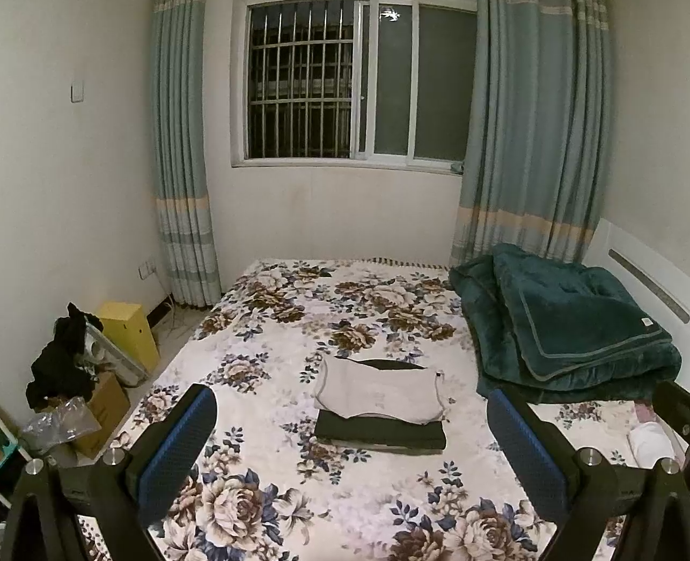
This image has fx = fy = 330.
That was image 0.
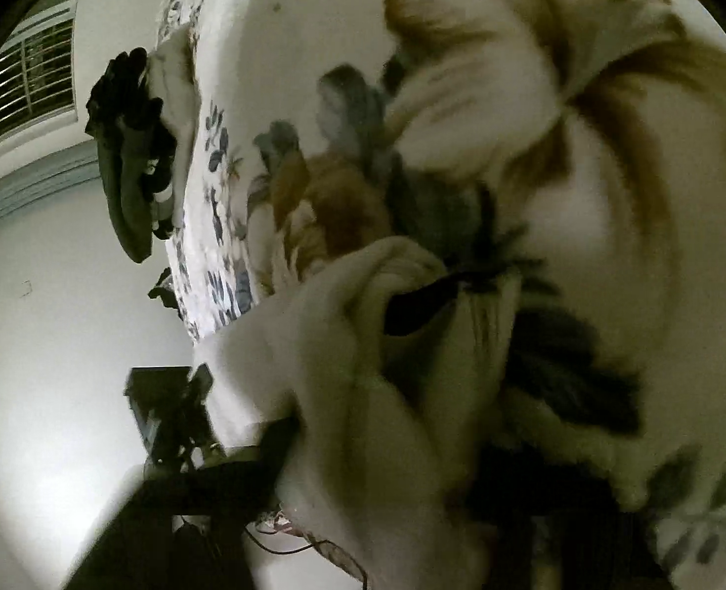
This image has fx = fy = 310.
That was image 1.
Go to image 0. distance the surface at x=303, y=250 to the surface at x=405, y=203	0.70 m
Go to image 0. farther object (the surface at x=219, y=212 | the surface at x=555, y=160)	the surface at x=219, y=212
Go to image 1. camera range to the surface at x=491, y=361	0.08 m
